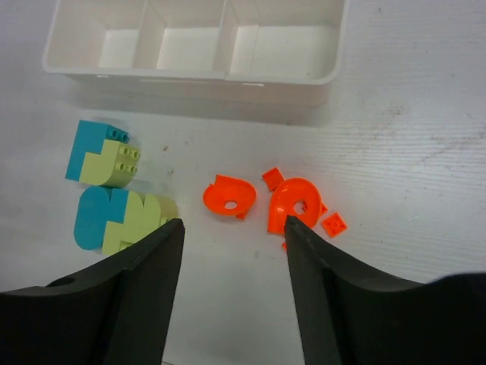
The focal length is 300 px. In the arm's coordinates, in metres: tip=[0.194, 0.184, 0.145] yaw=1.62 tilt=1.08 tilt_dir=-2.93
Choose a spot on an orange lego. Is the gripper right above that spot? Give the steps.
Orange lego: pixel (335, 226)
Spot straight below the gripper: (279, 230)
Gap right in the image ≈ 0.046 m
Gap up in the image ≈ 0.003 m
Image right, in the arm's axes = (cos(yaw), sin(yaw)) = (cos(1.62), sin(1.62)) = (-0.049, 0.999)
Image up, in the arm's axes = (-sin(yaw), cos(yaw)) = (-0.999, -0.049)
Move = gap right · image right + gap up · image up = 0.046 · (-0.049, 0.999) + 0.003 · (-0.999, -0.049) = (-0.005, 0.046) m
Goal = tip + move = (0.194, 0.184) + (-0.005, 0.046) = (0.189, 0.230) m
Length of the move = √((-0.005)² + 0.046²) = 0.046 m
Lined up (within 0.02 m)? 0.046 ≥ 0.02, so no
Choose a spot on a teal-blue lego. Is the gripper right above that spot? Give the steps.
Teal-blue lego: pixel (102, 204)
Spot straight below the gripper: (279, 230)
Gap right in the image ≈ -0.170 m
Gap up in the image ≈ 0.027 m
Image right, in the arm's axes = (cos(yaw), sin(yaw)) = (cos(1.62), sin(1.62)) = (-0.049, 0.999)
Image up, in the arm's axes = (-sin(yaw), cos(yaw)) = (-0.999, -0.049)
Move = gap right · image right + gap up · image up = -0.170 · (-0.049, 0.999) + 0.027 · (-0.999, -0.049) = (-0.019, -0.171) m
Goal = tip + move = (0.194, 0.184) + (-0.019, -0.171) = (0.175, 0.013) m
Length of the move = √((-0.019)² + (-0.171)²) = 0.172 m
Lined up (within 0.02 m)? 0.172 ≥ 0.02, so no
